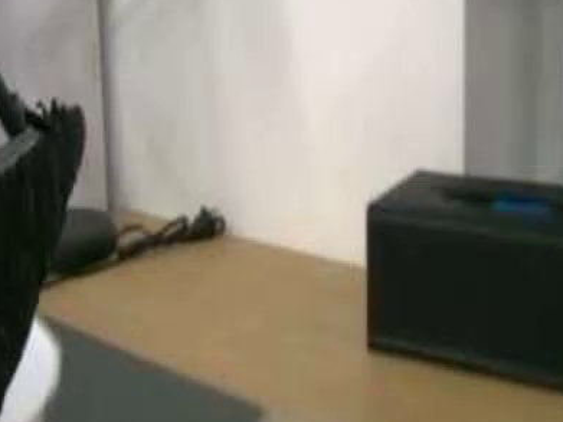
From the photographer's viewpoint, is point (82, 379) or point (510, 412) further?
point (82, 379)

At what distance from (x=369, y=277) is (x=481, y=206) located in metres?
0.100

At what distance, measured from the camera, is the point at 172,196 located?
3.104 feet

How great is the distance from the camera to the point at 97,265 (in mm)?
805

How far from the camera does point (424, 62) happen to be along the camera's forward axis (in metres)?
0.684

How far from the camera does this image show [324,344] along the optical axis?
59.5 cm

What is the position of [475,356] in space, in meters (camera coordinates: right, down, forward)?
(0.148, 0.082, 0.532)

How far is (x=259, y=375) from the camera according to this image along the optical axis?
557mm

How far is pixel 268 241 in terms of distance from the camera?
84.6 centimetres

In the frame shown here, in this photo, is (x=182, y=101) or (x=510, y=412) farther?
(x=182, y=101)

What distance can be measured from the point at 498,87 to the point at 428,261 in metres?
0.240

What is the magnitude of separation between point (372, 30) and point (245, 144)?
20.8 centimetres

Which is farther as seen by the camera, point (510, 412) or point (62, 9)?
point (62, 9)

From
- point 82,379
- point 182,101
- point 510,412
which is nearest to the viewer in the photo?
point 510,412

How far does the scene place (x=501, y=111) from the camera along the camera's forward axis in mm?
723

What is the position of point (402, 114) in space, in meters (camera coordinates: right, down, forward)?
(0.124, -0.074, 0.707)

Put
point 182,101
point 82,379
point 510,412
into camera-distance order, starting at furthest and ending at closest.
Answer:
point 182,101
point 82,379
point 510,412

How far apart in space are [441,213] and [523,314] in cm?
8.2

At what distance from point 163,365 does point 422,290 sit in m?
0.213

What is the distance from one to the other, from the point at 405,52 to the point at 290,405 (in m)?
0.310

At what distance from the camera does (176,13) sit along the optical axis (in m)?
0.898

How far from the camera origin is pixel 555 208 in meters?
0.542

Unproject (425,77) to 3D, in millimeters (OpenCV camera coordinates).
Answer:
(144, -100, 685)
